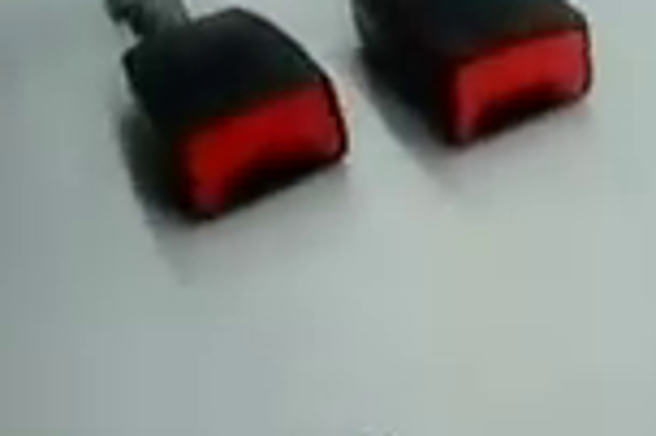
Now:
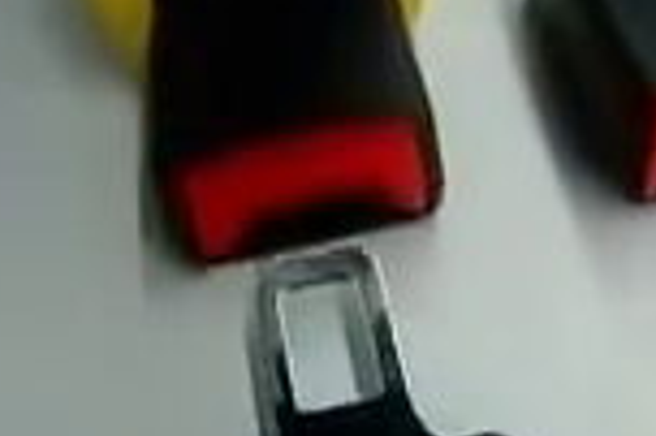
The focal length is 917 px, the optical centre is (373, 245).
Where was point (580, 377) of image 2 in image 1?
[440, 247]
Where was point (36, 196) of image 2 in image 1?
[45, 226]
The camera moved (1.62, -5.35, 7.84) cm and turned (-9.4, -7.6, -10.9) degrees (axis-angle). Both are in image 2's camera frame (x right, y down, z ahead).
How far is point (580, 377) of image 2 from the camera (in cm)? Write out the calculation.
Match in image 1: (440, 247)
Lens distortion: small
With the camera's turn undone = (440, 247) rotated by (9.4, 7.6, 10.9) degrees = (578, 120)
Disparity in y = 120 - 377 = -257 px
Pixels from centre = 120 - 245 = -125 px
Depth = (focal length * move down - pixels from centre * move ahead) / disparity = (917 * (-5.35) - (-125) * 7.84) / (-257) = (-4905.95 - (-980)) / (-257) = -3925.95 / (-257) = 15.3 cm
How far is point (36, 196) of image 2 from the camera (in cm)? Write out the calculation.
Match in image 1: (45, 226)
Lens distortion: too large to triangulate
Depth by eye ≈ 18.8 cm
